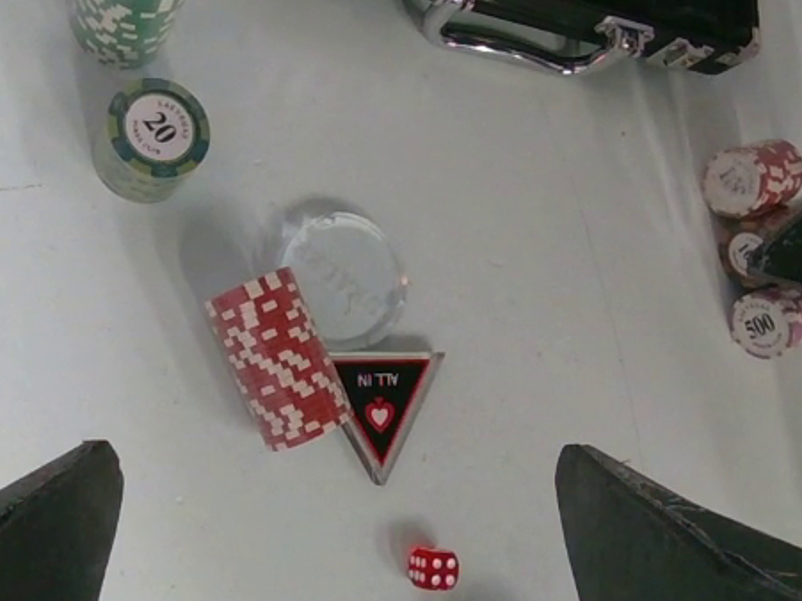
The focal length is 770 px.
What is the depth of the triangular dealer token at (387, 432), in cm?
35.6
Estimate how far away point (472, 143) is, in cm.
39.3
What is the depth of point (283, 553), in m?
0.34
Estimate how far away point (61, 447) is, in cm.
30.3
